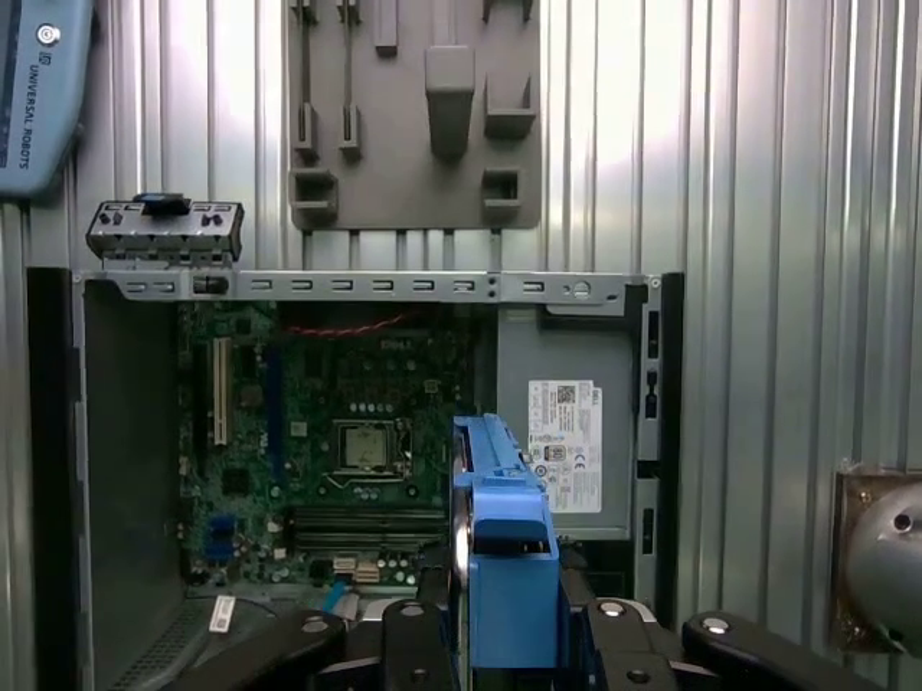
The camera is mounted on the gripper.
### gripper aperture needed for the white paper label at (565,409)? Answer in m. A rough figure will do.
0.04

